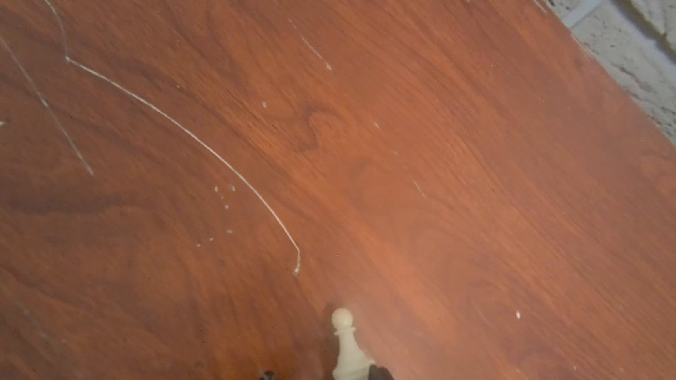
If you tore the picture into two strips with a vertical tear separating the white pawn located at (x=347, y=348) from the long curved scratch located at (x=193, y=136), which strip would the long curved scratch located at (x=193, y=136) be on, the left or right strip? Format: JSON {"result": "left"}
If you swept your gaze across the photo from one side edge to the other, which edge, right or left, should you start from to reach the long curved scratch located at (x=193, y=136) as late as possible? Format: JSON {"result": "right"}
